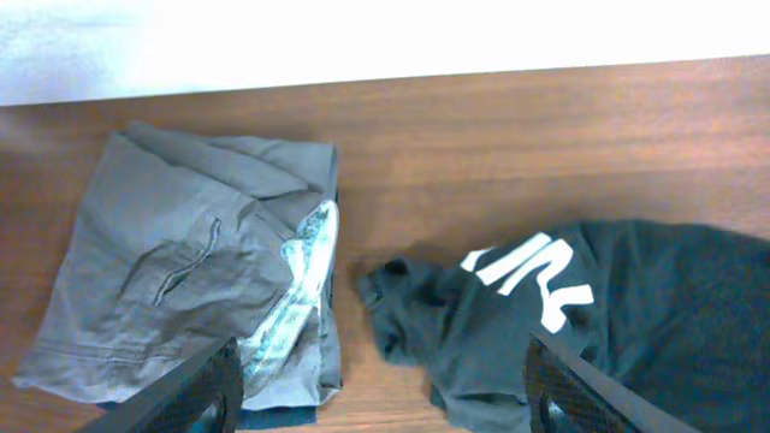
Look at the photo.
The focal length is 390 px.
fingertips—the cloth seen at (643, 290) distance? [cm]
About 34.9 centimetres.

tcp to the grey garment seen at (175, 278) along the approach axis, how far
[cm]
23.4 centimetres more.

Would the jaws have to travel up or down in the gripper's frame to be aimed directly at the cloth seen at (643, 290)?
Move the gripper down.

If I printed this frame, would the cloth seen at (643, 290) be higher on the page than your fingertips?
Yep.

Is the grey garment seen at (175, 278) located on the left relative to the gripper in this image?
yep

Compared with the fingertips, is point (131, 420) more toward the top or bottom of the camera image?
Point (131, 420) is closer to the bottom edge than the fingertips.

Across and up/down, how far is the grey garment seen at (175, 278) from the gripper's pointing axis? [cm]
Shift 20.1 centimetres left and 14.2 centimetres down.

